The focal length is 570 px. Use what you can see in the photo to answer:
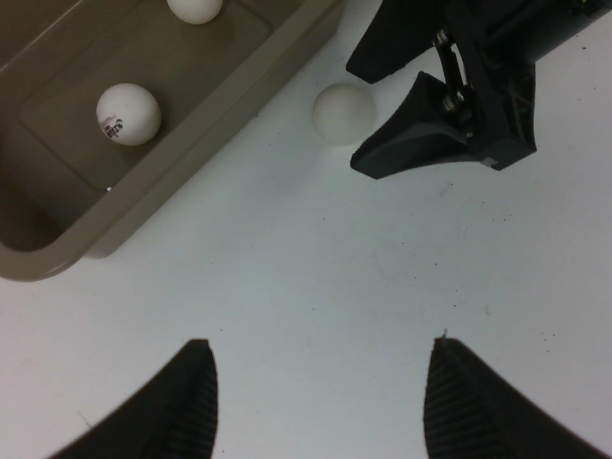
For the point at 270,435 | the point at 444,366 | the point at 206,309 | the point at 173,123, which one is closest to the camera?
the point at 444,366

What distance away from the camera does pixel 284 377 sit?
1.144 feet

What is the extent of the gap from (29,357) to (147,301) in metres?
0.079

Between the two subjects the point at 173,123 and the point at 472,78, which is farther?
the point at 173,123

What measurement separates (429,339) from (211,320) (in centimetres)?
13.6

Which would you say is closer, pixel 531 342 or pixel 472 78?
pixel 472 78

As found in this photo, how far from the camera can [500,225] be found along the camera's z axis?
37.7cm

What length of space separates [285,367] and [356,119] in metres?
0.166

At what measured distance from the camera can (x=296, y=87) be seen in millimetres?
421

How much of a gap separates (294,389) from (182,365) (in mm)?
257

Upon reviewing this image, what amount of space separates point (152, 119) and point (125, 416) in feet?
1.082

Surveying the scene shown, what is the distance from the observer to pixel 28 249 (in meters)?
0.298

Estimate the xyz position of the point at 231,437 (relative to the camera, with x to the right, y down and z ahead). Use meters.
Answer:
(-0.044, 0.122, 0.338)

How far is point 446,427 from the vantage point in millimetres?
104

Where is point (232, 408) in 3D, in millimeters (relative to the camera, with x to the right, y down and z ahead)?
(-44, 108, 344)

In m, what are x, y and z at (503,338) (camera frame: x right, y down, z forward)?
(0.121, 0.067, 0.352)

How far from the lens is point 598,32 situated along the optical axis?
42.7cm

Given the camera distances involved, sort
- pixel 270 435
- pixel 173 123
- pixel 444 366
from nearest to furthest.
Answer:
pixel 444 366
pixel 270 435
pixel 173 123

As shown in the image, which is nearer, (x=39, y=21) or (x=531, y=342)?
(x=531, y=342)

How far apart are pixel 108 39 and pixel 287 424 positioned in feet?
1.013

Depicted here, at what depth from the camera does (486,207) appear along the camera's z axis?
0.382 meters

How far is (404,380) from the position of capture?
345 millimetres

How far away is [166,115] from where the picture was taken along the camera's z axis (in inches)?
16.25
